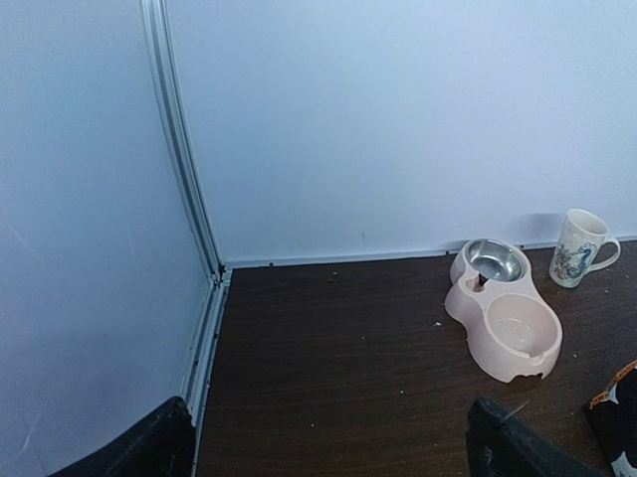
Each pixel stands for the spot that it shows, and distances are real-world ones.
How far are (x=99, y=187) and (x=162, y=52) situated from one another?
261 millimetres

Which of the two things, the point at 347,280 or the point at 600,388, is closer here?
the point at 600,388

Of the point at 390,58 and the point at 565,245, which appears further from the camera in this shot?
the point at 565,245

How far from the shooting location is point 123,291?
13.93 inches

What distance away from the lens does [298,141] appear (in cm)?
54.6

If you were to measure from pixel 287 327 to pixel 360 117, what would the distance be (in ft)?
1.200

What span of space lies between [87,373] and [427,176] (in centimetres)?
59.9

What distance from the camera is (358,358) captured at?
0.478 meters

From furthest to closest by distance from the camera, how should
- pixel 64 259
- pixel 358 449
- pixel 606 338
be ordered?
pixel 606 338 → pixel 358 449 → pixel 64 259

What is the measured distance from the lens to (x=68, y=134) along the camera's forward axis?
25.4 cm

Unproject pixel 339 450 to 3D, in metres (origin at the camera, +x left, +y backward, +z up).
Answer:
(-0.016, -0.364, -0.250)

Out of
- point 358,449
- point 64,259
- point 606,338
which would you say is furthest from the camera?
point 606,338

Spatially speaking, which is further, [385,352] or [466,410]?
[385,352]

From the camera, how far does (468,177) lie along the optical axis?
59.4cm

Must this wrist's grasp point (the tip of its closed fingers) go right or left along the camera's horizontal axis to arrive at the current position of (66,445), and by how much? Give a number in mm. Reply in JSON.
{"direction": "left", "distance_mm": 237}

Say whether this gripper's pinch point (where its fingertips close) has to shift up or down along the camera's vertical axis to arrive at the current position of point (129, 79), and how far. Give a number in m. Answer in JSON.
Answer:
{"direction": "up", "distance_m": 0.284}

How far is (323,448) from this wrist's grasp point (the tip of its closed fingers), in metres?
0.336

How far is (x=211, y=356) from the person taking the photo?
485mm

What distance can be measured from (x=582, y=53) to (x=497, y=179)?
1.076 feet

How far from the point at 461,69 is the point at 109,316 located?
2.047ft

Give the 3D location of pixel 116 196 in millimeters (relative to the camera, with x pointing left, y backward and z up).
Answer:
(257, -351, 65)

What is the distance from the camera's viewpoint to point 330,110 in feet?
1.701

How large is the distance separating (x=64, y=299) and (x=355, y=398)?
370mm

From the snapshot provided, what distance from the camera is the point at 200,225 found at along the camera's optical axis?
0.605m

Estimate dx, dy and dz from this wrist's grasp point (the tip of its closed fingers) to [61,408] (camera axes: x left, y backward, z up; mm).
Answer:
(239, -118, -91)

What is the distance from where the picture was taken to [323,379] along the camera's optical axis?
1.478ft

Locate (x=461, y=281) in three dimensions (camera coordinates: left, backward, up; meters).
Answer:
(-0.222, -0.523, -0.054)
